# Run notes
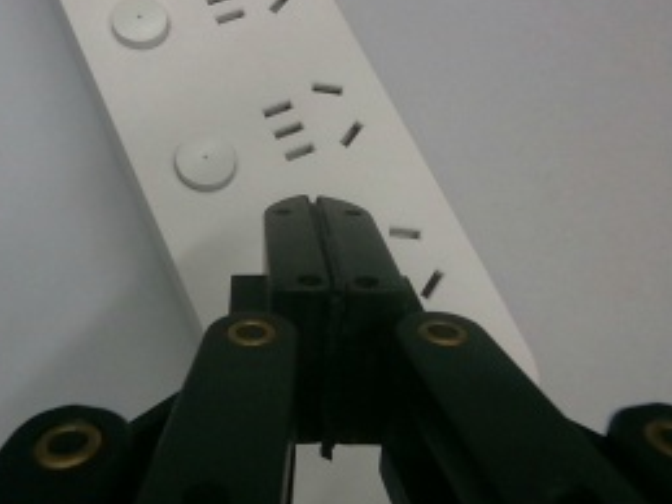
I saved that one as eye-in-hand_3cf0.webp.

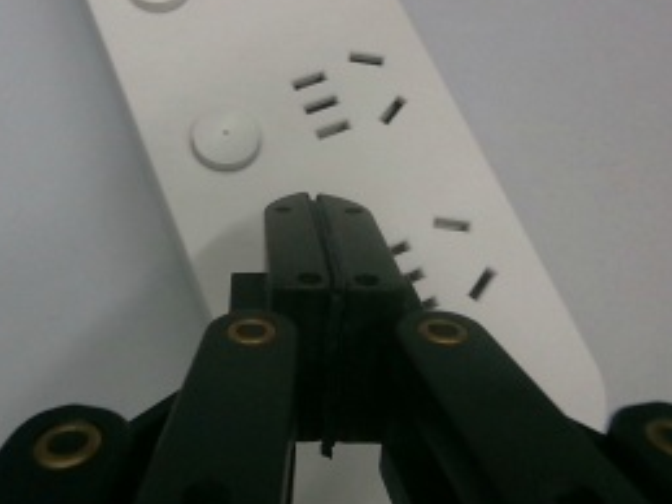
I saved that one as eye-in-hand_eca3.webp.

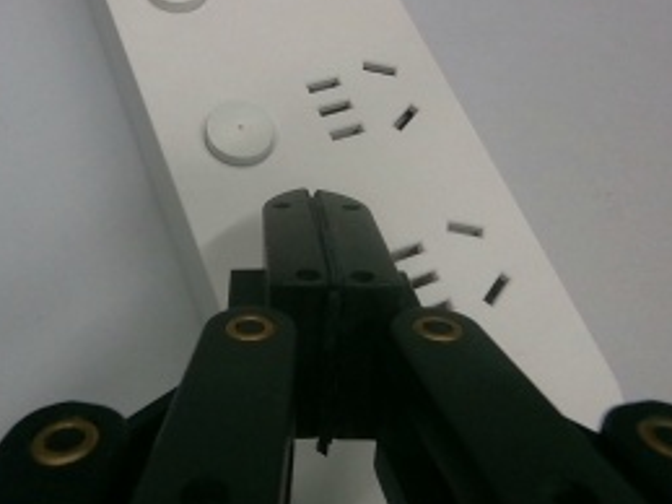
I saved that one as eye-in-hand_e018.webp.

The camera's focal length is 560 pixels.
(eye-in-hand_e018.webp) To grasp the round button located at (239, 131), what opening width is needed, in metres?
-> 0.015 m
